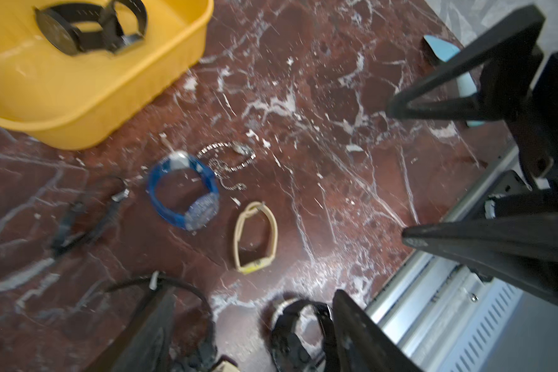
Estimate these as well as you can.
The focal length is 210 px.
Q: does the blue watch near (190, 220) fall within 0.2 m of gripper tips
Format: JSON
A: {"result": true}
